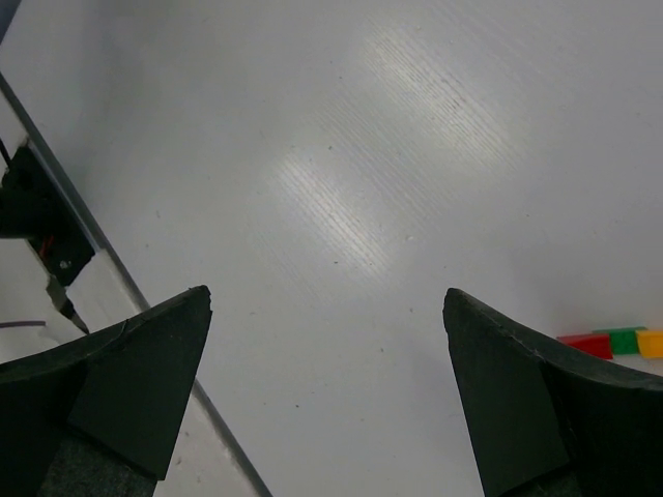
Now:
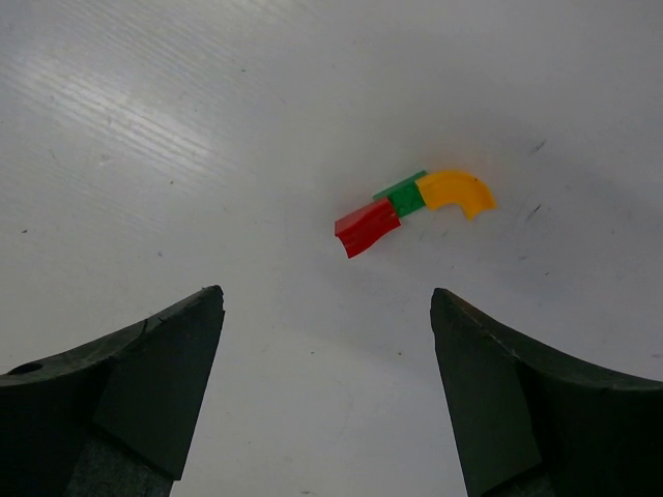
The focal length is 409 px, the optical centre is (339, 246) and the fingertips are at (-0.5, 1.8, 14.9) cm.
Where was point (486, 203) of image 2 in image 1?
out of view
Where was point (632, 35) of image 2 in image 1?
out of view
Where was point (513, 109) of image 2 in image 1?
out of view
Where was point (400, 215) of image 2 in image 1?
[614, 352]
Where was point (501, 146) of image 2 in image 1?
out of view
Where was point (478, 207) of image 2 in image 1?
out of view
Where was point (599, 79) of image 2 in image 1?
out of view
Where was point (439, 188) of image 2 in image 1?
[655, 343]
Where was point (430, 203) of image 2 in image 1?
[644, 352]
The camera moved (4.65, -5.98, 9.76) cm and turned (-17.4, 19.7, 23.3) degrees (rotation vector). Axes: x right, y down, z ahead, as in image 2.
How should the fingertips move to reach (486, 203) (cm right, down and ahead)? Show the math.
In image 1: out of view, so can't triangulate
Depth ≈ 21.2 cm
Right of the camera = (x - centre x) × depth / focal length = (486 - 339) × 21.2 / 409 = 7.6 cm
Down from the camera = (y - centre y) × depth / focal length = (203 - 246) × 21.2 / 409 = -2.2 cm
From the fingertips = (right, down, depth) - fingertips = (7.6, -2.2, 21.2) - (-0.5, 1.8, 14.9) = (8.1, -4.0, 6.3) cm
Is that point where the fingertips would close? no
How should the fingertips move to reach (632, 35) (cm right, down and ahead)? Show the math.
In image 1: out of view, so can't triangulate
Depth ≈ 19.4 cm
Right of the camera ≈ 14.1 cm
Down from the camera ≈ -10.2 cm
From the fingertips = (right, down, depth) - fingertips = (14.1, -10.2, 19.4) - (-0.5, 1.8, 14.9) = (14.6, -12.0, 4.5) cm
Is that point where the fingertips would close? no
